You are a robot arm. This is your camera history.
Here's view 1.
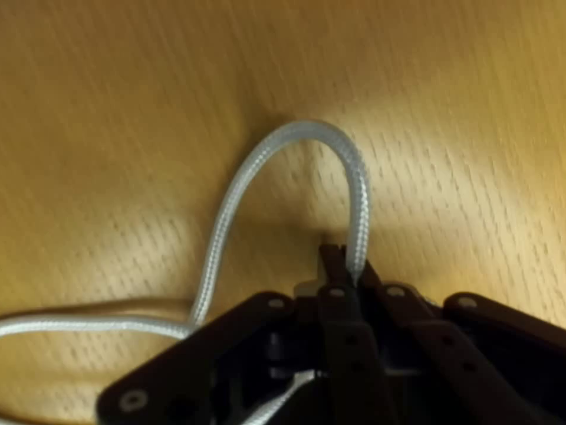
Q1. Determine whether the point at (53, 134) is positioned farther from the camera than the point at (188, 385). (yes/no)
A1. Yes

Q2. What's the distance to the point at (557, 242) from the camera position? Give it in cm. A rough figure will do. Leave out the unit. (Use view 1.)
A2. 20

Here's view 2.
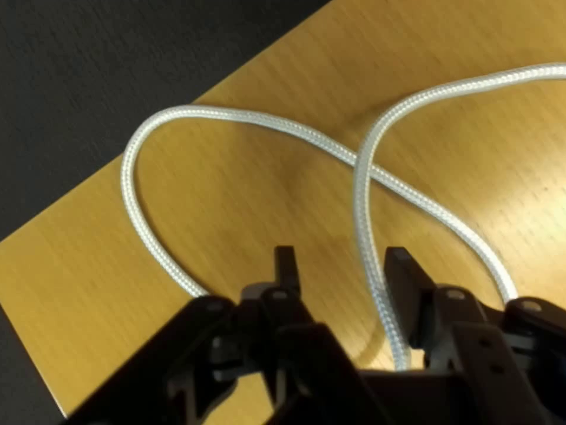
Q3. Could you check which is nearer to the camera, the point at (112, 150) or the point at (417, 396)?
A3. point at (417, 396)

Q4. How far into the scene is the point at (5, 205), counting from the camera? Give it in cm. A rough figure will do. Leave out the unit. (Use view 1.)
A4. 16

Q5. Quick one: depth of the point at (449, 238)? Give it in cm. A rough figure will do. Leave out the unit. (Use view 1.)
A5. 19

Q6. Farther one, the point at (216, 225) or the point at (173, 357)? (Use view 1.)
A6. point at (216, 225)

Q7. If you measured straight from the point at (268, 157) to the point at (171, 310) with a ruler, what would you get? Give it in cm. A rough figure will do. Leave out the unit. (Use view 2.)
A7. 9

